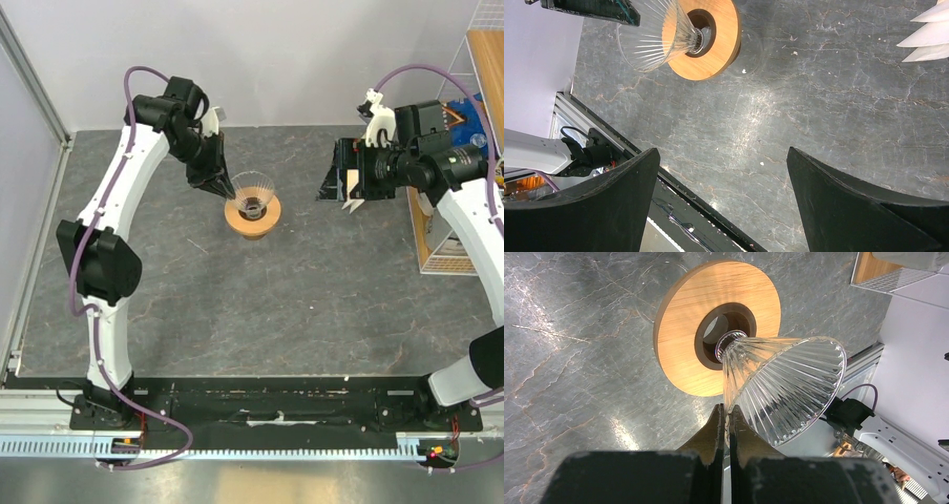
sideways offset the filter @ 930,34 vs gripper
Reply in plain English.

0.255 metres to the right to line up with the filter @ 930,34.

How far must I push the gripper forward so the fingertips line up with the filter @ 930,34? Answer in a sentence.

That'd be 0.179 metres.

